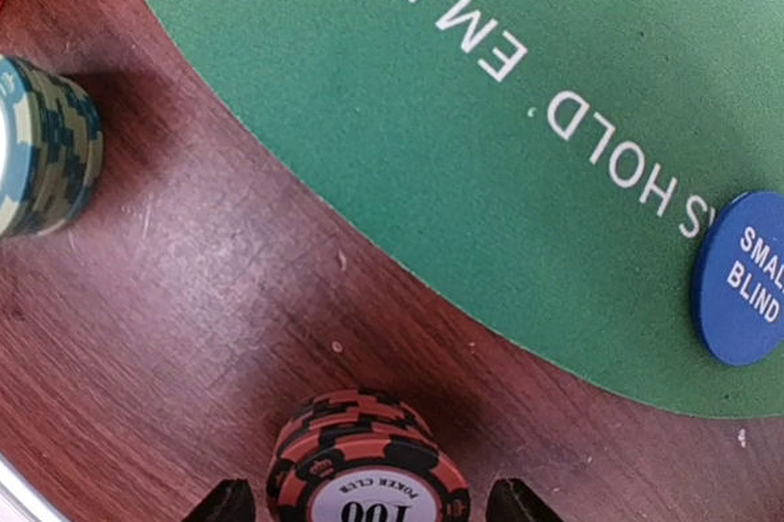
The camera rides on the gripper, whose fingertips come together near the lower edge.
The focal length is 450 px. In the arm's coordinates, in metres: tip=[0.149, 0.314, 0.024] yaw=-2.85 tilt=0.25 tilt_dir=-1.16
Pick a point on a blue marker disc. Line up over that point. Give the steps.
Blue marker disc: pixel (737, 282)
Going straight down, the gripper lands at: (370, 507)
Offset right in the image ~ 0.096 m
Offset up in the image ~ 0.048 m
Image right, in the arm's axes = (cos(yaw), sin(yaw)) = (cos(-2.85), sin(-2.85)) = (-0.958, -0.287)
Image up, in the arm's axes = (-sin(yaw), cos(yaw)) = (0.287, -0.958)
Move = offset right * image right + offset up * image up = 0.096 * (-0.958, -0.287) + 0.048 * (0.287, -0.958) = (-0.078, -0.074) m
Goal = tip + move = (0.149, 0.314) + (-0.078, -0.074) = (0.071, 0.240) m
Length of the move = sqrt((-0.078)**2 + (-0.074)**2) = 0.108 m
Already lined up (within 0.02 m)? 0.108 >= 0.02, so no
